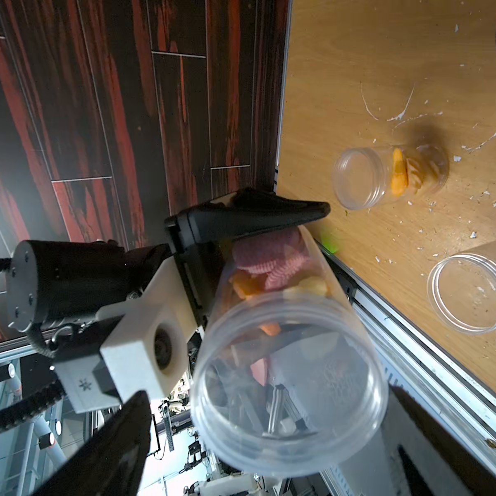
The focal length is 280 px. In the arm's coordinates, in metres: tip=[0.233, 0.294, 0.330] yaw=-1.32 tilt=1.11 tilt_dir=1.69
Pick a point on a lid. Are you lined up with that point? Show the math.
Lid: pixel (286, 404)
Going straight down, the gripper lands at: (264, 404)
Offset right in the picture ≈ 0.005 m
Offset up in the picture ≈ 0.002 m
Picture right, in the arm's axes = (cos(yaw), sin(yaw)) = (cos(-1.32), sin(-1.32)) = (0.248, -0.969)
Picture up, in the arm's axes = (-sin(yaw), cos(yaw)) = (0.969, 0.248)
Move = offset right × picture right + offset up × picture up = 0.005 × (0.248, -0.969) + 0.002 × (0.969, 0.248) = (0.003, -0.004) m
Target = tip + move = (0.233, 0.294) + (0.003, -0.004) = (0.236, 0.290) m
Distance to move = √(0.003² + (-0.004)²) = 0.005 m
Lined up (within 0.02 m)? 0.005 < 0.02, so yes
